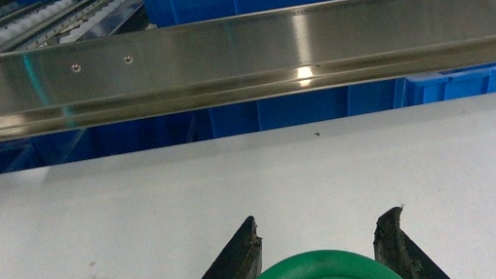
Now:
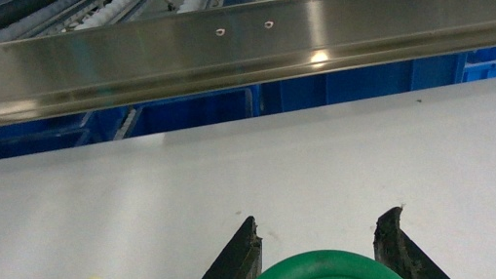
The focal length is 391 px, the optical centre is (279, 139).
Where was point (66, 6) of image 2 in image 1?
out of view
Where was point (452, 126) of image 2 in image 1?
[345, 165]
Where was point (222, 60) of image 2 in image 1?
[84, 97]
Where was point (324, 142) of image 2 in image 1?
[206, 182]
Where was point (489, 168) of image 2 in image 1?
[369, 217]
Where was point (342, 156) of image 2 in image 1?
[219, 199]
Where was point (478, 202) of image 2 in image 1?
hidden
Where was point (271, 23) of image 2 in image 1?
[129, 59]
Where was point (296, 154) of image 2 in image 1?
[173, 195]
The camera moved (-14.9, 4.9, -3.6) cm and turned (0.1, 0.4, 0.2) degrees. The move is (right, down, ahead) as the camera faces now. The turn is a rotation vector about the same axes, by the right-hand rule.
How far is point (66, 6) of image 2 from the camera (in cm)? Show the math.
Match in image 1: out of view, so can't triangulate
Estimated depth ≈ 78.8 cm
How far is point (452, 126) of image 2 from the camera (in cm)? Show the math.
Match in image 1: (345, 165)
Lens distortion: small
Without the rotation = (345, 165) rotated by (-0.1, -0.4, -0.2) degrees = (342, 165)
Disparity in x = 342 - 452 = -110 px
Pixels from centre = 342 - 279 = 63 px
Depth = (focal length * move right - pixels from centre * move ahead) / disparity = (391 * (-14.9) - 63 * (-3.6)) / (-110) = (-5825.9 - (-226.8)) / (-110) = -5599.1 / (-110) = 50.9 cm
